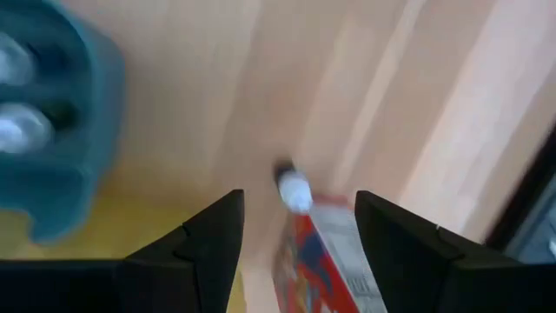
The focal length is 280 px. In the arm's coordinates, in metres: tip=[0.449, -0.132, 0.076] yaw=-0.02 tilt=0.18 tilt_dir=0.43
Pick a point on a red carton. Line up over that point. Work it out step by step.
Red carton: at (326, 252)
Where the gripper would land: (272, 148)
Error right in the image ≈ 0.019 m
Error up in the image ≈ -0.040 m
Image right, in the arm's axes = (cos(yaw), sin(yaw)) = (cos(-0.02), sin(-0.02)) = (1.000, -0.020)
Image up, in the arm's axes = (-sin(yaw), cos(yaw)) = (0.020, 1.000)
Move = error right × image right + error up × image up = 0.019 × (1.000, -0.020) + (-0.040) × (0.020, 1.000) = (0.018, -0.040) m
Target = tip + move = (0.449, -0.132) + (0.018, -0.040) = (0.467, -0.172) m
Length of the move = √(0.018² + (-0.040)²) = 0.044 m
Already lined up (within 0.02 m)? 0.044 ≥ 0.02, so no
